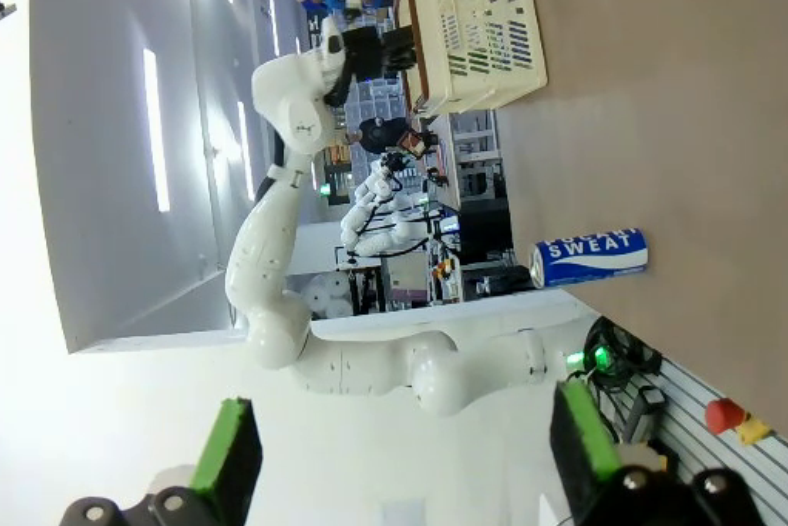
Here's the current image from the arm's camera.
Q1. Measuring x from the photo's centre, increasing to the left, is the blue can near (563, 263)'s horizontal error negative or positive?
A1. negative

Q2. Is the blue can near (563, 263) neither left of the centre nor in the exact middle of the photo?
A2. yes

